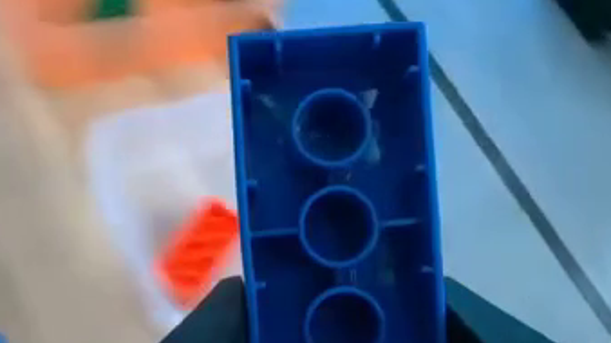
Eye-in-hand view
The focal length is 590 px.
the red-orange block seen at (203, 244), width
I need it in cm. 3.4 cm.
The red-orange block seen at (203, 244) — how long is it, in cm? 6.5 cm.
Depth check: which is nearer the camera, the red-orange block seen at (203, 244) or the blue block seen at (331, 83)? The blue block.
